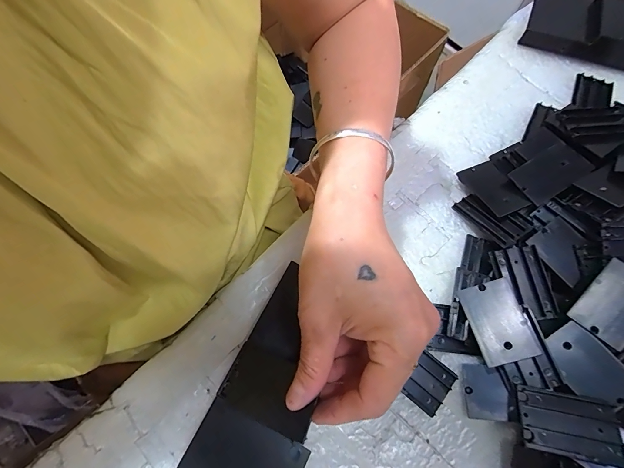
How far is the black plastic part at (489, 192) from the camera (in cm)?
28.2
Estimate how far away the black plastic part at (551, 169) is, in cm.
27.6
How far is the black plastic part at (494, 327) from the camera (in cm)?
22.9
